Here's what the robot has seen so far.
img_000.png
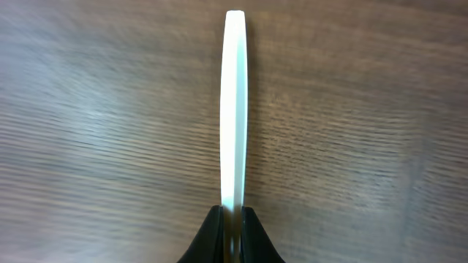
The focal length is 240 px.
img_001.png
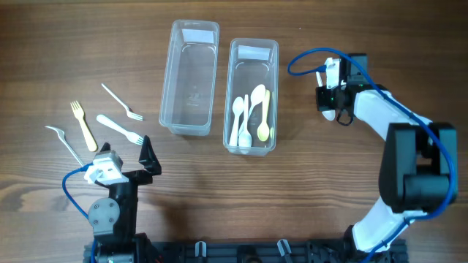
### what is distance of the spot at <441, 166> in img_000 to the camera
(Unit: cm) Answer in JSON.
{"answer_cm": 10.3}

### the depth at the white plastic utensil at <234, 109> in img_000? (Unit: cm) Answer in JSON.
{"answer_cm": 10.2}

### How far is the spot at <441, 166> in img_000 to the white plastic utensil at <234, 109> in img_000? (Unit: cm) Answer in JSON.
{"answer_cm": 9.5}

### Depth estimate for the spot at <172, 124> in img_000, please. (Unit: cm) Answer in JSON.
{"answer_cm": 10.7}

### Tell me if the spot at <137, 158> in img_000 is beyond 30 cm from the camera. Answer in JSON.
{"answer": false}

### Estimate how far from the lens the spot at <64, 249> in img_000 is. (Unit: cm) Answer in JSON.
{"answer_cm": 10.7}

